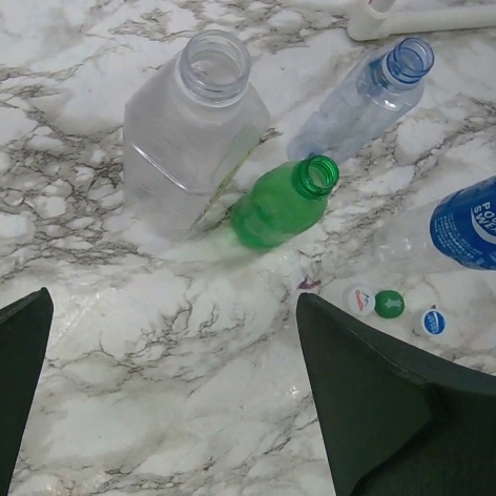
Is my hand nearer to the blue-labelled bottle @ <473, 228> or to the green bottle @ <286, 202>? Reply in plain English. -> the green bottle
